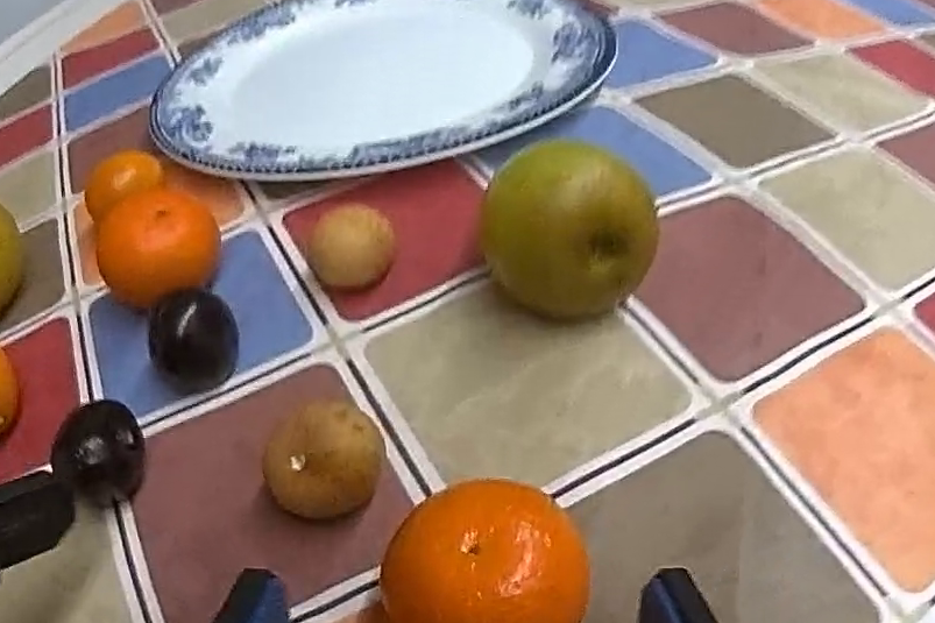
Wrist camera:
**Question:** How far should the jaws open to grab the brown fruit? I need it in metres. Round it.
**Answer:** about 0.03 meters

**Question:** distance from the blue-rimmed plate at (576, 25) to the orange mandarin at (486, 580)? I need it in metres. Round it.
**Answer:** about 0.28 meters

